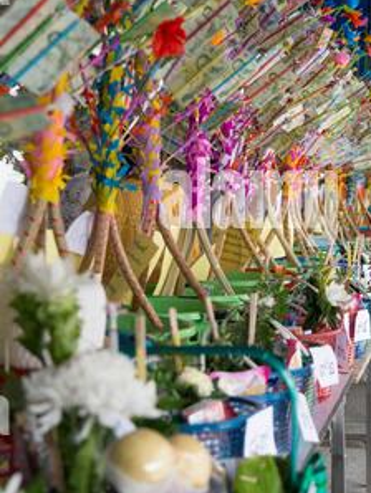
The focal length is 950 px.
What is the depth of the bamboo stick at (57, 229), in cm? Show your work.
Edges: (52, 202), (62, 257)
Physical span ≈ 9.8 cm
Apparent span = √((62 - 52)² + (257 - 202)²) = 56 px
Distance from the camera = focal length · physical span / apparent span = 950 · 9.8 / 56 = 166.2 cm
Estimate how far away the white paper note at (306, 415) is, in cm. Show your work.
Edges: (297, 392), (314, 444)
Physical span ≈ 8.6 cm
Apparent span = √((314 - 297)² + (444 - 392)²) = 55 px
Distance from the camera = focal length · physical span / apparent span = 950 · 8.6 / 55 = 148.5 cm
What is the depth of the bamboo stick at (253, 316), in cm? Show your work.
Edges: (254, 293), (250, 345)
Physical span ≈ 8.8 cm
Apparent span = √((254 - 250)² + (345 - 293)²) = 52 px
Distance from the camera = focal length · physical span / apparent span = 950 · 8.8 / 52 = 160.8 cm
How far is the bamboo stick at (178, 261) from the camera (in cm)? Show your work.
Edges: (156, 215), (204, 303)
Physical span ≈ 22.5 cm
Apparent span = √((204 - 156)² + (303 - 215)²) = 100 px
Distance from the camera = focal length · physical span / apparent span = 950 · 22.5 / 100 = 213.8 cm
